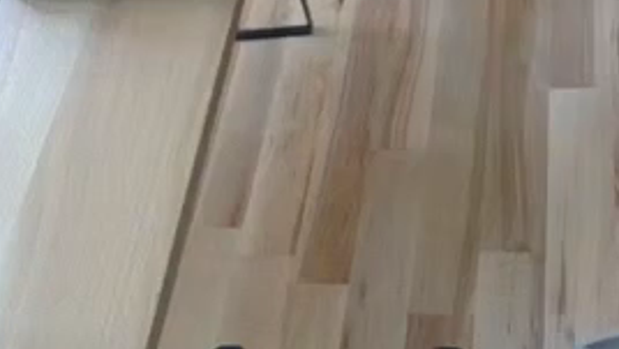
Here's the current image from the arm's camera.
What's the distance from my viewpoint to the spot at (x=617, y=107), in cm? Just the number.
56.7
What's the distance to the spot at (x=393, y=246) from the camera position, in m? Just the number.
0.542
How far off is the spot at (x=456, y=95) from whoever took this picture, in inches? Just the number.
23.9
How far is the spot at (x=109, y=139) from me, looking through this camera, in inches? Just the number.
18.1
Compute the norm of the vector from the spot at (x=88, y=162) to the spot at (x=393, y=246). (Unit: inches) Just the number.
8.7
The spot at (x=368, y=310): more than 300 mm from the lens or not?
Yes
